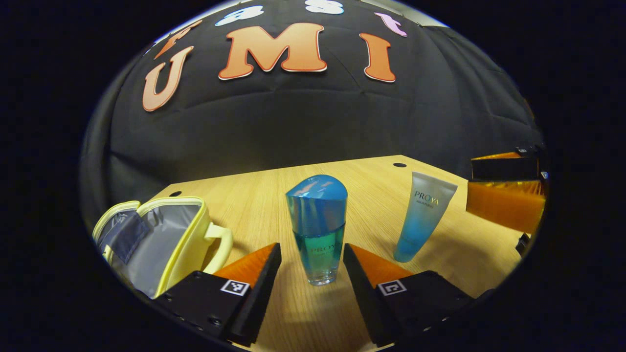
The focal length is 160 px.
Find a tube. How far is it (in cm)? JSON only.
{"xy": [421, 214], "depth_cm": 14.0}
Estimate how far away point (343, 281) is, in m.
0.152
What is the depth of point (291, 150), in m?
0.578
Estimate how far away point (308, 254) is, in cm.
11.5
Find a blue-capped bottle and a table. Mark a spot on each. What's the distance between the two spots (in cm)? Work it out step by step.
Blue-capped bottle: at (317, 230), depth ~ 10.1 cm
Table: at (274, 195), depth ~ 38.6 cm
Offset across the image ~ 10.0 cm
Depth offset = 38.6 - 10.1 = 28.5 cm
Total distance = sqrt(offset across the image**2 + depth offset**2) = sqrt(10.0**2 + 28.5**2) = 30.2 cm
